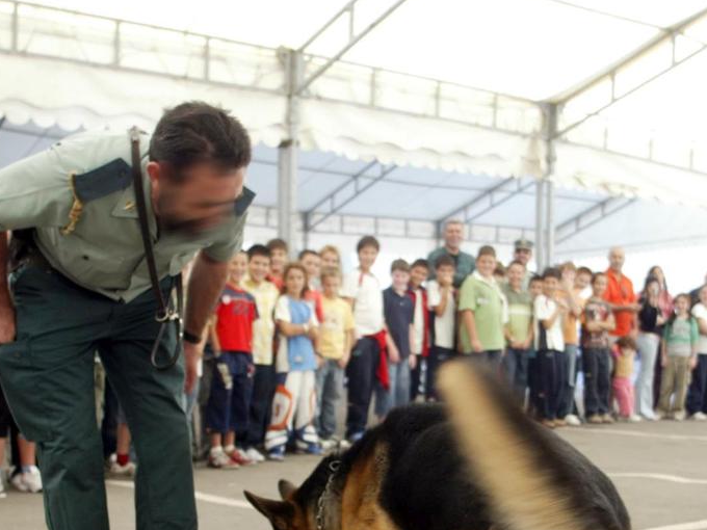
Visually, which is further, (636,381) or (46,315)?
(636,381)

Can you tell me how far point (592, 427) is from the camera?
11.7m

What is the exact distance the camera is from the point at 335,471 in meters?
3.38

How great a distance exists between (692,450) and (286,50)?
22.3 feet

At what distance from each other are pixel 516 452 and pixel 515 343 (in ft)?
30.2

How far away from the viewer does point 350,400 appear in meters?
10.1

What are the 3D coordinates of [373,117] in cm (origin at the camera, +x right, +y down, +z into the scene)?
(28, -195, 1273)

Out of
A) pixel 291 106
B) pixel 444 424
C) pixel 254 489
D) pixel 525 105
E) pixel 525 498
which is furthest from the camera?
pixel 525 105

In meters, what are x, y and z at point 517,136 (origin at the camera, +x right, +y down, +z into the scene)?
(2.48, -1.94, 14.36)

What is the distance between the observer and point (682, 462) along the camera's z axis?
331 inches

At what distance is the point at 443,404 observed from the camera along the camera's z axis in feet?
10.1

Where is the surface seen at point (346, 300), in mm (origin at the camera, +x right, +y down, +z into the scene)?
(-69, 382, 10040)

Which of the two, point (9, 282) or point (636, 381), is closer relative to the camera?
point (9, 282)

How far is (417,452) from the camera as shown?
3.01 meters

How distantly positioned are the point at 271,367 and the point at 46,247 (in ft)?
18.5

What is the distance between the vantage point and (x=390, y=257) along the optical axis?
93.5 ft

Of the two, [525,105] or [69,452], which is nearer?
[69,452]

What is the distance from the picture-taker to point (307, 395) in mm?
9318

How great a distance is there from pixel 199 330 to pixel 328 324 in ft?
19.0

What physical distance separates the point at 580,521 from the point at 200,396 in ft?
22.4

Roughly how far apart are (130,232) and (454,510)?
4.76 feet

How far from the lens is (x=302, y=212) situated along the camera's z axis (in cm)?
2688

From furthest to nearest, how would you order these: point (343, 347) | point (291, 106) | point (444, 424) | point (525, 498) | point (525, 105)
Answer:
1. point (525, 105)
2. point (291, 106)
3. point (343, 347)
4. point (444, 424)
5. point (525, 498)
